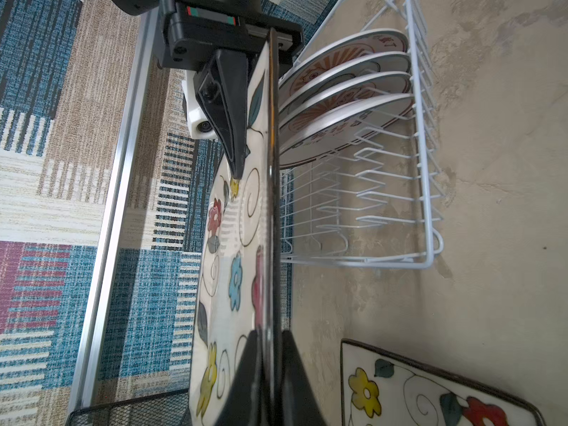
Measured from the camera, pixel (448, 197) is 28.4 centimetres away.
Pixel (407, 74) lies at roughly 24.7 centimetres from the camera.
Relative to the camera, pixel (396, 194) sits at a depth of 34.7 centimetres.
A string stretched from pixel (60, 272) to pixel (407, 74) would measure 58.1 centimetres.
